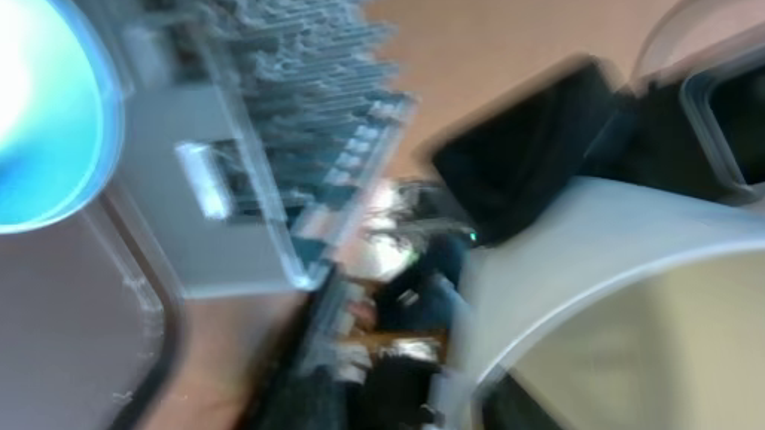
By how much should the gripper move forward to bring its tips level with the blue bowl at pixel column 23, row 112? around 17.5 cm
From the hand camera, give the blue bowl's vertical offset from the gripper centerline. 1.2 cm up
Please say if the blue bowl is on the left or right of the tool. left
